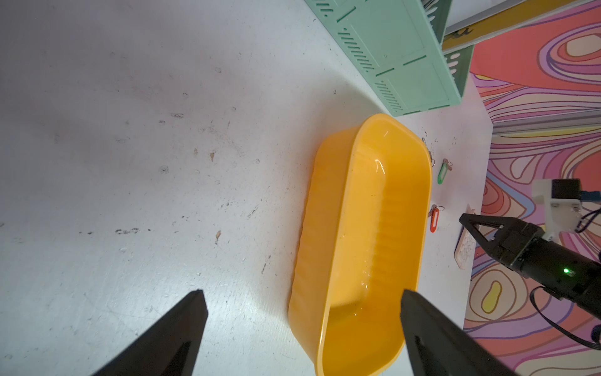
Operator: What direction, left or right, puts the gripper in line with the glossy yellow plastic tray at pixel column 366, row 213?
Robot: right
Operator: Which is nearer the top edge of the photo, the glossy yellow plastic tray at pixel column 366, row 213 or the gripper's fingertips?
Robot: the glossy yellow plastic tray at pixel column 366, row 213
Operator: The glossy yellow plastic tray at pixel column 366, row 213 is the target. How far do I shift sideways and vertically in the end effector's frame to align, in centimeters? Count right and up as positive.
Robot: 9.2, -8.0
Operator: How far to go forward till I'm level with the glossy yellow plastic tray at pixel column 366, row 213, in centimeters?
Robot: 18.5
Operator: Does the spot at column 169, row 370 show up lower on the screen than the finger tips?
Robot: yes
